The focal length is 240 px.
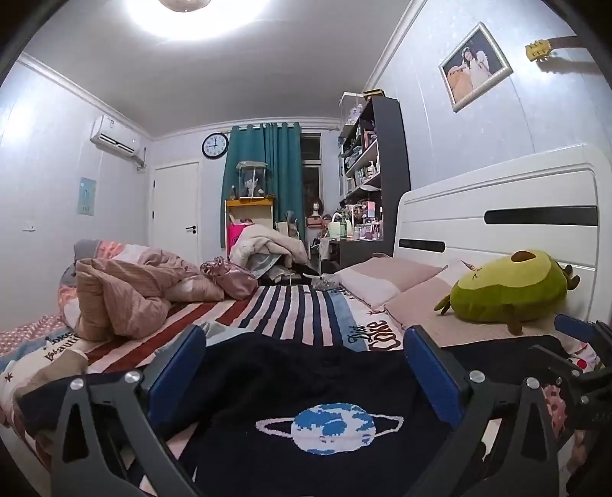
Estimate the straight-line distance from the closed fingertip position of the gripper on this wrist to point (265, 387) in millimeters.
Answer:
316

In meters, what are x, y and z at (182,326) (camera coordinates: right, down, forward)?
(-0.467, 0.259, 0.781)

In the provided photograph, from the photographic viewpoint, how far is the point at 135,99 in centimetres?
183.3

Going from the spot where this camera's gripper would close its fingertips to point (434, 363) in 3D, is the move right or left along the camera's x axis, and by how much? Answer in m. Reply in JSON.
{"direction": "right", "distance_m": 0.054}

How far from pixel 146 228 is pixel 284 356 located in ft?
11.960

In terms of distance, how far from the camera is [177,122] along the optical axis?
2707 millimetres

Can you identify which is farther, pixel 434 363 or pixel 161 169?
pixel 161 169

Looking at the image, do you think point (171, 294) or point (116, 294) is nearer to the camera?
point (116, 294)

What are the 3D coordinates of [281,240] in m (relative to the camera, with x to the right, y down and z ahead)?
(-0.207, -0.155, 2.064)

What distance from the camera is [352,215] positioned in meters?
2.443

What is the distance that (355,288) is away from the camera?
47.41 inches

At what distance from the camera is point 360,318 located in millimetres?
898

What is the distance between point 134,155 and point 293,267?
2791 mm

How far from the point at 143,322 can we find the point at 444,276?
3.772 ft

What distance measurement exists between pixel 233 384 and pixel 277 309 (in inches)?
27.44

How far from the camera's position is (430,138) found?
126.6 cm

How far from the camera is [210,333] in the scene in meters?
0.525

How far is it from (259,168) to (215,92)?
121.4 cm

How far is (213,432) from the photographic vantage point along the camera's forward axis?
27.4 centimetres

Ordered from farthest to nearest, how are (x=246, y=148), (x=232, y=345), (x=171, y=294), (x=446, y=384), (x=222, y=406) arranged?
(x=246, y=148) > (x=171, y=294) > (x=232, y=345) > (x=222, y=406) > (x=446, y=384)

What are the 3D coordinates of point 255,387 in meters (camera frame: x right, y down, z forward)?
(-0.087, 0.227, 0.363)

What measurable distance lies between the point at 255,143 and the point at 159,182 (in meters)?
1.653

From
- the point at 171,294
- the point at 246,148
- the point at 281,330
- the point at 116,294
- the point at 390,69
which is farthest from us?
the point at 246,148

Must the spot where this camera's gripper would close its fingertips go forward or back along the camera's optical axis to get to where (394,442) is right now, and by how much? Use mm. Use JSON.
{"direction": "forward", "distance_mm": 134}

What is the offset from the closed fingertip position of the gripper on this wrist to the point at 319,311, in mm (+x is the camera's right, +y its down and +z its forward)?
(63, 200, 879)

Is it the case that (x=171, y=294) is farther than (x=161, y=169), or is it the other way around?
(x=161, y=169)

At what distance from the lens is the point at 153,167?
9.898 feet
